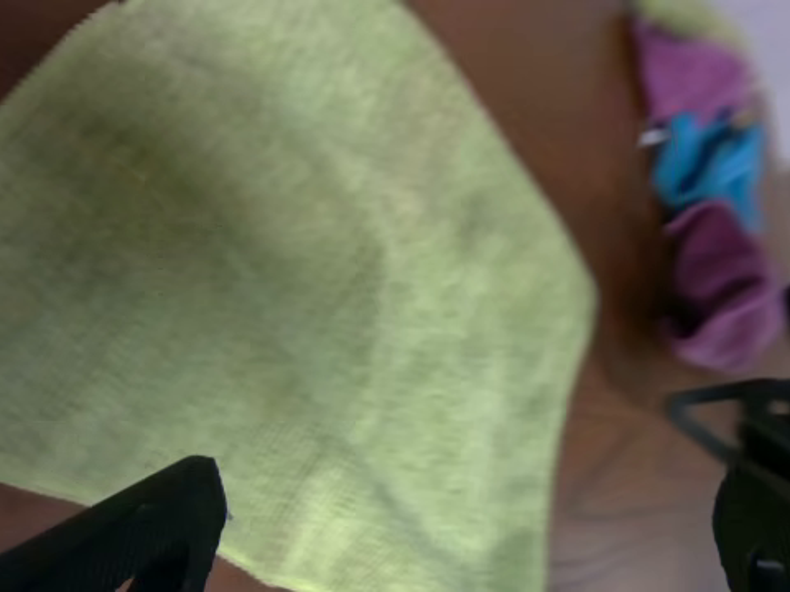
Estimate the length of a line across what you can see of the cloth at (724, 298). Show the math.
True span ≈ 14.5 cm
Opposite edges: (722, 370), (727, 206)
Span in the image = √((727 − 722)² + (370 − 206)²) = 164 px
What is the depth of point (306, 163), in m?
0.232
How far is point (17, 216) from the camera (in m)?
0.156
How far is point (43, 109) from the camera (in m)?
0.164
